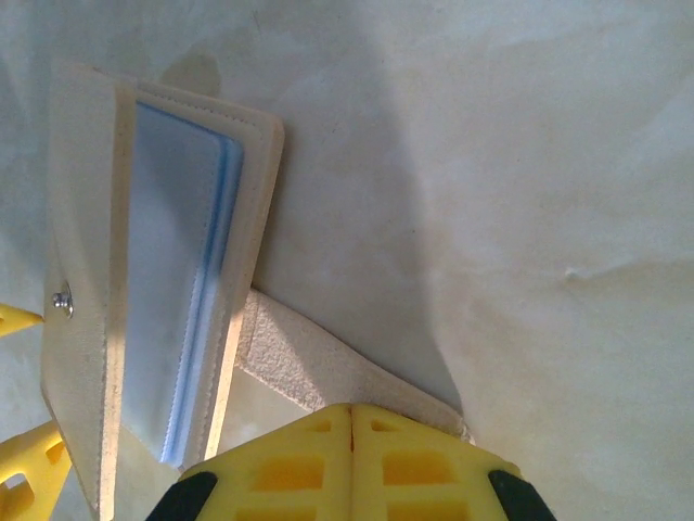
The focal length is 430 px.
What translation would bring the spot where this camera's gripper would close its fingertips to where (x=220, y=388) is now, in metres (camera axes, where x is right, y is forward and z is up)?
(-0.032, 0.012, 0.005)

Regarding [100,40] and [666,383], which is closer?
[666,383]

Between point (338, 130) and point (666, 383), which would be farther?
point (338, 130)

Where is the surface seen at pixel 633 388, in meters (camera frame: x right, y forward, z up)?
(0.045, 0.066, -0.019)

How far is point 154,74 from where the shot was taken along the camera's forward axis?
0.118 metres

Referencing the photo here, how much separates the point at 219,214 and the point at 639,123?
76 millimetres

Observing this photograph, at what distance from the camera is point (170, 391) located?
10.8 centimetres

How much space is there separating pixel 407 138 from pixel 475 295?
32mm

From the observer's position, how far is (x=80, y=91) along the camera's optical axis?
0.088 m

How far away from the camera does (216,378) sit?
104mm

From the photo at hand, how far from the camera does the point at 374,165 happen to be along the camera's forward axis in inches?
3.36

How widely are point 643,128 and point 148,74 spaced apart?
4.74 inches

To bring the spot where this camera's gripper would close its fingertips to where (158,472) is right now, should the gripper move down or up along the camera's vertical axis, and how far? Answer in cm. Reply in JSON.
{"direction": "down", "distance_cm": 3.6}

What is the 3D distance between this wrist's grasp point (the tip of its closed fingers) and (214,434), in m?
0.041

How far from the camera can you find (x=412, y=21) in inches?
3.04

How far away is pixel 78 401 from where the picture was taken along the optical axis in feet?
0.344

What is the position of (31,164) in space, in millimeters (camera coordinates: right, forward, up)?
(-125, 167, 40)

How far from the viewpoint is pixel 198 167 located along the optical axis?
0.289ft

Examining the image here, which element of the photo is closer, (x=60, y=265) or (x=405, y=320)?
(x=405, y=320)

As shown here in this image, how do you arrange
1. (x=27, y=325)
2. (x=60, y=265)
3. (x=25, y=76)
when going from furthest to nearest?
(x=25, y=76)
(x=27, y=325)
(x=60, y=265)

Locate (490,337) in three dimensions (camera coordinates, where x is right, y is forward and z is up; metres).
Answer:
(0.026, 0.077, -0.013)

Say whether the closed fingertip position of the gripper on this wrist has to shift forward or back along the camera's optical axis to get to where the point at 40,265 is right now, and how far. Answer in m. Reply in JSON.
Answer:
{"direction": "forward", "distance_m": 0.082}

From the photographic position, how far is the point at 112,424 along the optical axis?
0.095 metres

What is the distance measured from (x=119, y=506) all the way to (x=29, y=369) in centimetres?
8.0

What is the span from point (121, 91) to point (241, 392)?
77mm

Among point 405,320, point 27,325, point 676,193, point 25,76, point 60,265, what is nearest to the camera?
point 676,193

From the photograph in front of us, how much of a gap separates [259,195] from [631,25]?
0.069 meters
